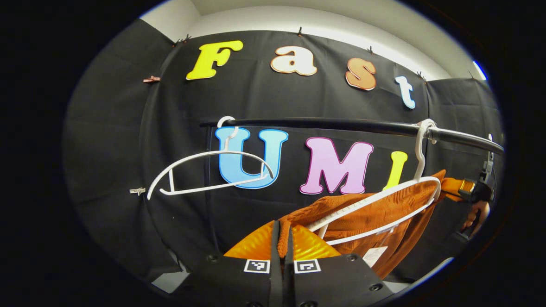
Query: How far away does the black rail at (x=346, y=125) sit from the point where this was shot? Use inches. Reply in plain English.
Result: Measured from the camera, the black rail at (x=346, y=125) is 7.0 inches away.
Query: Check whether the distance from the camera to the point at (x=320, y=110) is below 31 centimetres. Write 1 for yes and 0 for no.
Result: 0
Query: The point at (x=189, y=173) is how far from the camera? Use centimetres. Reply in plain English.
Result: In this image, the depth of the point at (x=189, y=173) is roughly 66.1 centimetres.
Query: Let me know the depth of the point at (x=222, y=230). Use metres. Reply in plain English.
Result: The point at (x=222, y=230) sits 0.663 metres from the camera.
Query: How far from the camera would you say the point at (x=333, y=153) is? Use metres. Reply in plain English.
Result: In camera coordinates, the point at (x=333, y=153) has a depth of 0.628 metres.
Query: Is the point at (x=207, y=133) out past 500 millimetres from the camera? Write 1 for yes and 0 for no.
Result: 0
